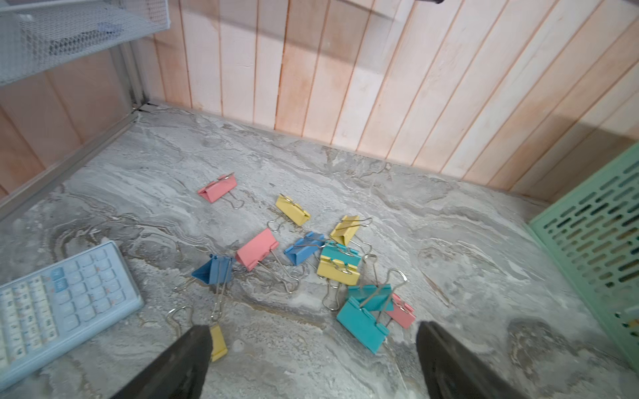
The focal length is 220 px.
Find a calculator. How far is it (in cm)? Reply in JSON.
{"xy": [61, 304], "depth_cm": 18.9}
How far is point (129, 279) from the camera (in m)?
0.214
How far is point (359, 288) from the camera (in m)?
0.267
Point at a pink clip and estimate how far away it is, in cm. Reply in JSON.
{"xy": [263, 244], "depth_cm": 27.5}
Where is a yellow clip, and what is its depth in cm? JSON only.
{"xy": [331, 269], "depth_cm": 27.3}
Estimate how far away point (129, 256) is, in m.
0.242
